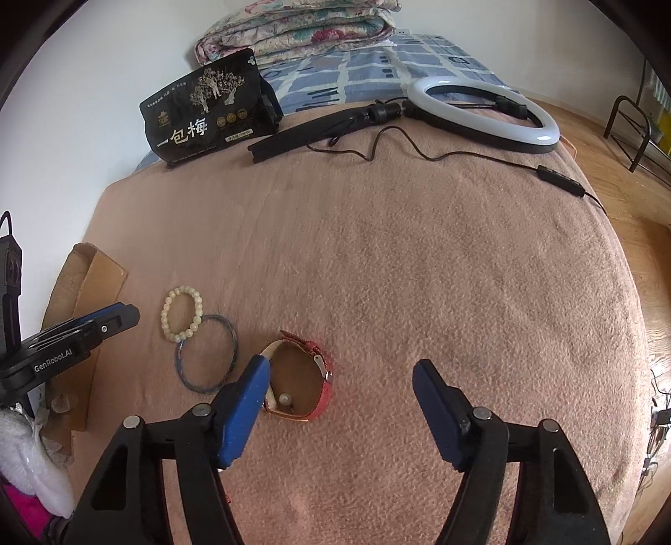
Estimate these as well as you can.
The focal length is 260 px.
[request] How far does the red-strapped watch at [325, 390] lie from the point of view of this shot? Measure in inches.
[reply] About 6.2in from the camera.
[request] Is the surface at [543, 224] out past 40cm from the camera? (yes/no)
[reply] no
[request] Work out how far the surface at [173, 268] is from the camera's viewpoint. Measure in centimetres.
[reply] Roughly 25.3cm from the viewpoint.
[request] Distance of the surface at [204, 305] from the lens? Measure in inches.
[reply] It's 8.7in away.
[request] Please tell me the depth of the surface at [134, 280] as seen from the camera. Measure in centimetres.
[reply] Its depth is about 26.4cm.
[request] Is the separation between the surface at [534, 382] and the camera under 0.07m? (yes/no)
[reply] no
